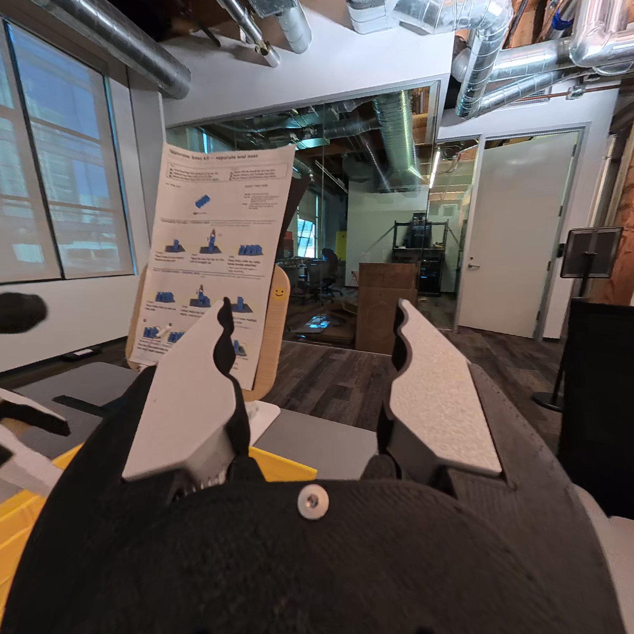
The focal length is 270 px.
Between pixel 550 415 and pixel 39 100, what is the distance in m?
4.810

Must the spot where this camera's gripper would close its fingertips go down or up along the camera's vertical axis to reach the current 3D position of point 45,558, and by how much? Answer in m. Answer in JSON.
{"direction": "down", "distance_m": 0.055}

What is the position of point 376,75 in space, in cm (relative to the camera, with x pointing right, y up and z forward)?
(50.0, 201.7, 221.8)

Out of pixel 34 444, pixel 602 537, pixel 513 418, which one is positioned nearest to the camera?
pixel 513 418

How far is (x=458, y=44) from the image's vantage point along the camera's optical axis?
90.95 inches

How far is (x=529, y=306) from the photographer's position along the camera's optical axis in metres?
3.422

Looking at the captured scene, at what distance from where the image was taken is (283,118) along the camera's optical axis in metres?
3.323

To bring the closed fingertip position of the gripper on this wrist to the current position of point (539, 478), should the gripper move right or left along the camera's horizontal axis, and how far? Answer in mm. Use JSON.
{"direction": "right", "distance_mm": 50}

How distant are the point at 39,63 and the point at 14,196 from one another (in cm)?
119.9

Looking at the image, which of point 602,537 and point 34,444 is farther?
point 34,444

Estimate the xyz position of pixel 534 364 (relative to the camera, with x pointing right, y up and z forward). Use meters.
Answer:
(2.186, -0.474, 2.678)

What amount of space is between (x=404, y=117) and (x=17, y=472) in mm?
4575

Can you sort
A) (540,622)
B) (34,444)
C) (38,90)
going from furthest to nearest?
(38,90)
(34,444)
(540,622)

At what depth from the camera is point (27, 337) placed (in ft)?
7.621

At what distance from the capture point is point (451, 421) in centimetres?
6.9

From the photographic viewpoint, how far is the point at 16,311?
8.63 inches

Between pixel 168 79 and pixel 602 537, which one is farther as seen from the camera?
pixel 168 79

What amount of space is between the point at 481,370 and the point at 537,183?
168.15 inches

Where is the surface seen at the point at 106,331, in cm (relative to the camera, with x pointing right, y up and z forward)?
(-231.6, -15.4, 292.7)

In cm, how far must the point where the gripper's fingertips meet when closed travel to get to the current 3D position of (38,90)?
378.6

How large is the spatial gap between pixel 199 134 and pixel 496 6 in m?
3.674

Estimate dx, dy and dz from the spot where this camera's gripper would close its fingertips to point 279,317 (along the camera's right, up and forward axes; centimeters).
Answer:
(-5.9, -1.5, 28.3)

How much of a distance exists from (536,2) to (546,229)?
2.124m

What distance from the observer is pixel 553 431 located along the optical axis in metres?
1.659

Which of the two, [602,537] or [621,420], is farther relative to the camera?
[621,420]

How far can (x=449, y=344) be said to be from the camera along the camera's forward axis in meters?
0.096

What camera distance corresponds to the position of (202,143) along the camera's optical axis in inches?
155.98
